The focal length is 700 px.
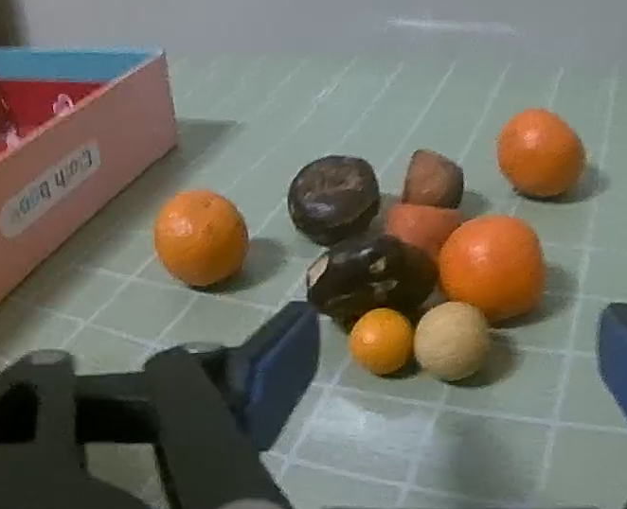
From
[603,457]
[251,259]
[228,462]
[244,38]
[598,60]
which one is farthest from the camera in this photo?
[244,38]

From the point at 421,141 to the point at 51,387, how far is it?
32.0 centimetres

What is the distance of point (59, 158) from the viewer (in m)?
0.32

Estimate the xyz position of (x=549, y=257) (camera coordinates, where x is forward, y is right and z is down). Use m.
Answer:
(0.275, 0.095, 0.002)

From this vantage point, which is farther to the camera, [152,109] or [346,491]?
[152,109]

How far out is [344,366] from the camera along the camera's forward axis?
0.789 ft

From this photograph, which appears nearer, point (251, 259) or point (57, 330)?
point (57, 330)

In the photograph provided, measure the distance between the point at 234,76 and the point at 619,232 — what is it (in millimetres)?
332

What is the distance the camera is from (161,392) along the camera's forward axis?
0.09 m

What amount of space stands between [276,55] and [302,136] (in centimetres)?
17.2

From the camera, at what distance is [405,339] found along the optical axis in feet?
0.74

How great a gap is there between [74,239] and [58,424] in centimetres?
27.6

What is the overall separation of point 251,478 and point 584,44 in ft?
1.62

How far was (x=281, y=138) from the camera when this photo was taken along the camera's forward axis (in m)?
0.41

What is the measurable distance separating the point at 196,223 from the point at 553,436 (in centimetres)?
15.4

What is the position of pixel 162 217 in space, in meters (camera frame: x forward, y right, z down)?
(0.281, -0.061, -0.014)

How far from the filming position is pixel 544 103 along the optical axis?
40.7cm

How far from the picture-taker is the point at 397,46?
0.55m

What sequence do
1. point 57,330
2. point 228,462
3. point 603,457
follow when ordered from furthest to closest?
point 57,330 > point 603,457 > point 228,462

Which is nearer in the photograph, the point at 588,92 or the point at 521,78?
the point at 588,92

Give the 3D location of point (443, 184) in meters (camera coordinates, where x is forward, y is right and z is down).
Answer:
(0.295, 0.055, -0.029)

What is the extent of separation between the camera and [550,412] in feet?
0.68

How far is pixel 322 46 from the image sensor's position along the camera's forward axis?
1.925 ft
